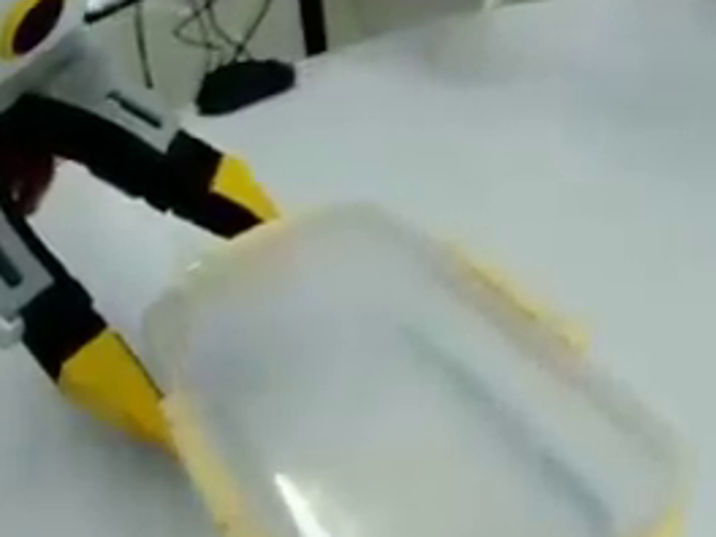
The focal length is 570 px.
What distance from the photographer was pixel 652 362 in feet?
0.746

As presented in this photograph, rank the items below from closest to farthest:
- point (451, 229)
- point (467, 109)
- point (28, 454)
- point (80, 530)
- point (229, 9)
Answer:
1. point (80, 530)
2. point (28, 454)
3. point (451, 229)
4. point (467, 109)
5. point (229, 9)

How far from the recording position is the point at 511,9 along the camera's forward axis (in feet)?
2.207

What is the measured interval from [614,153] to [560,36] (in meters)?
0.277

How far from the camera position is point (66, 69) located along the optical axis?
0.621 feet

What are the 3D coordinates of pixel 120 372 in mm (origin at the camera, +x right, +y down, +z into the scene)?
(-75, 30, 166)

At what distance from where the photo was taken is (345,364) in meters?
0.200

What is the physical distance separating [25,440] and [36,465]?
2.0 cm

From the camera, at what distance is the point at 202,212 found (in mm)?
228

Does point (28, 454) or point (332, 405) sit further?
point (28, 454)

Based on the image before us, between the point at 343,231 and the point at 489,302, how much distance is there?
72 millimetres

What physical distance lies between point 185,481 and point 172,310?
7.3cm

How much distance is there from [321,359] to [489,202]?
0.176 m

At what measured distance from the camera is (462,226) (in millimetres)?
322

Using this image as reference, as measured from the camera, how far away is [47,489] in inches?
9.00

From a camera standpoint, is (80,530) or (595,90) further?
(595,90)

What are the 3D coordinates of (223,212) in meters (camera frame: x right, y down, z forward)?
(-0.055, -0.023, 0.229)

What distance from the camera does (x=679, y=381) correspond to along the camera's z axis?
0.709ft

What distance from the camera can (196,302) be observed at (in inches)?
8.52

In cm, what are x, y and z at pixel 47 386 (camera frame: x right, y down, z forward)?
(-17.4, 6.0, 28.1)

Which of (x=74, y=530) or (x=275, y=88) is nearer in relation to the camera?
(x=74, y=530)

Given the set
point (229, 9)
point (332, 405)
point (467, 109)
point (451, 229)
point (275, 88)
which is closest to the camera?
point (332, 405)

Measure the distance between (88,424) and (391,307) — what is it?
166 millimetres
